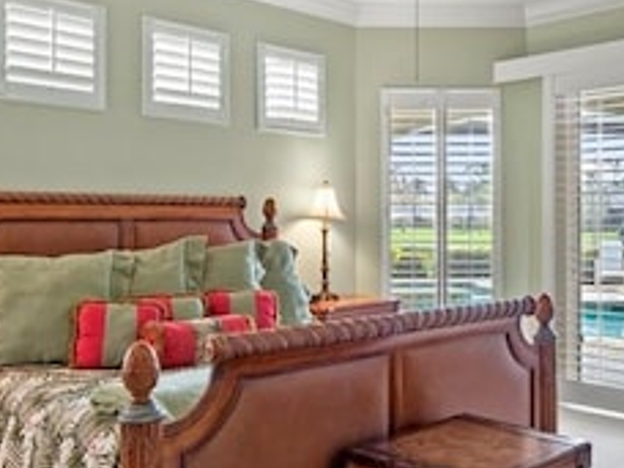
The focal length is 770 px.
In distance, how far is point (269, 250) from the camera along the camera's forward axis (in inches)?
179

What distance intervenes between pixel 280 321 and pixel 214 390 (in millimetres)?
1863

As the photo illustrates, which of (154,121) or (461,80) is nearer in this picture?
(154,121)

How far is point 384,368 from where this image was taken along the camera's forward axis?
8.89 ft

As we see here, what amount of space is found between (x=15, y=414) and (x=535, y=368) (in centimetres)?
209

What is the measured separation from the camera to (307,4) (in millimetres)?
5428

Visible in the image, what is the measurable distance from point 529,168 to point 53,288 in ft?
10.8

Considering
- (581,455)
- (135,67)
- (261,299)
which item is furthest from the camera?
(135,67)

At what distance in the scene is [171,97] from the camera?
4.83 m

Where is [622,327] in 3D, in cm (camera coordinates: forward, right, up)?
(486, 208, -62)

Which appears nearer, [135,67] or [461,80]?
[135,67]

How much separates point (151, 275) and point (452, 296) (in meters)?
2.47

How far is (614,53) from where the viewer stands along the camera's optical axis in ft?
15.9

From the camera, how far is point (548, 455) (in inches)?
91.9

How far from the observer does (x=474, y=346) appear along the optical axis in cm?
304

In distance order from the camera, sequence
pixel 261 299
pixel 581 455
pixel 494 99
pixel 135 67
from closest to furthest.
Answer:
1. pixel 581 455
2. pixel 261 299
3. pixel 135 67
4. pixel 494 99

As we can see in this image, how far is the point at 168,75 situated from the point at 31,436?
2594mm

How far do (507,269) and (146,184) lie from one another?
260 centimetres

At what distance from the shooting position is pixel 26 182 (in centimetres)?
428

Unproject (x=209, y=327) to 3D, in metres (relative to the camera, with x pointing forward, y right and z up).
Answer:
(3.52, -0.43, -0.42)

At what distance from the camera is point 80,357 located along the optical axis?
3525mm

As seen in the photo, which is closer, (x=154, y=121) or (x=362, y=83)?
(x=154, y=121)

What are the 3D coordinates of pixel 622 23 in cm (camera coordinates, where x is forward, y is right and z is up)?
(489, 208, 141)
